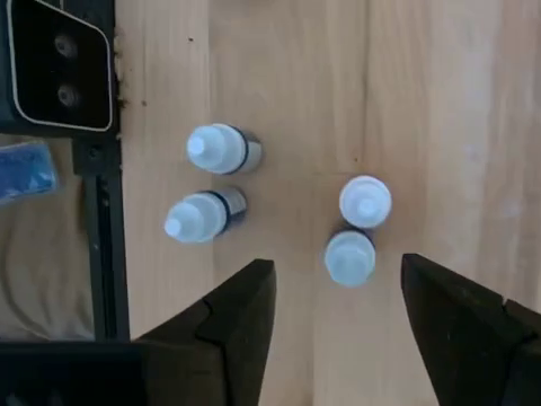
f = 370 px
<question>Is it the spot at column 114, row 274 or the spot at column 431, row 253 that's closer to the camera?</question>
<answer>spot at column 431, row 253</answer>
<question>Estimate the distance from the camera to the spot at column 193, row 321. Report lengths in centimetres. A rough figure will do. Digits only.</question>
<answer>7</answer>
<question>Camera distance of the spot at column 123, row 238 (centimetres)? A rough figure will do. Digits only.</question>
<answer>18</answer>
